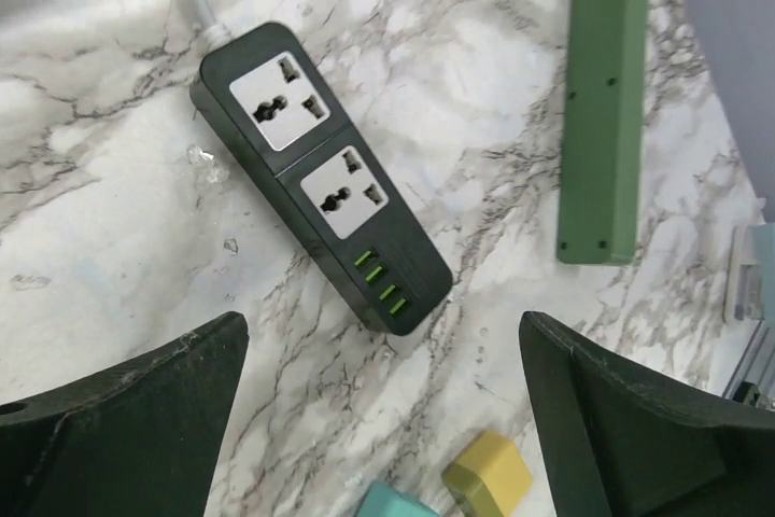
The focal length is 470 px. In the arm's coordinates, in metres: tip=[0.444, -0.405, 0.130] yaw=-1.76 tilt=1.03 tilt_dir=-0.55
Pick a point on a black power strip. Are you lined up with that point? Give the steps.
Black power strip: pixel (262, 96)
Going straight down, the gripper lands at: (288, 312)
Offset right in the image: about -0.024 m
Offset up in the image: about 0.095 m
Image right, in the arm's axes = (cos(yaw), sin(yaw)) = (cos(-1.76), sin(-1.76)) = (-0.188, -0.982)
Image up, in the arm's axes = (-sin(yaw), cos(yaw)) = (0.982, -0.188)
Move = offset right * image right + offset up * image up = -0.024 * (-0.188, -0.982) + 0.095 * (0.982, -0.188) = (0.098, 0.006) m
Goal = tip + move = (0.444, -0.405) + (0.098, 0.006) = (0.542, -0.399) m
Length of the move = sqrt(0.098^2 + 0.006^2) = 0.098 m
Lined up (within 0.02 m)? 0.098 >= 0.02, so no
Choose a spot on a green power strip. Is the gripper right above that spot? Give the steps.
Green power strip: pixel (604, 88)
Going straight down, the gripper lands at: (288, 312)
Offset right in the image: about 0.206 m
Offset up in the image: about 0.149 m
Image right, in the arm's axes = (cos(yaw), sin(yaw)) = (cos(-1.76), sin(-1.76)) = (-0.188, -0.982)
Image up, in the arm's axes = (-sin(yaw), cos(yaw)) = (0.982, -0.188)
Move = offset right * image right + offset up * image up = 0.206 * (-0.188, -0.982) + 0.149 * (0.982, -0.188) = (0.108, -0.230) m
Goal = tip + move = (0.444, -0.405) + (0.108, -0.230) = (0.552, -0.635) m
Length of the move = sqrt(0.108^2 + (-0.230)^2) = 0.254 m
Lined up (within 0.02 m)? 0.254 >= 0.02, so no
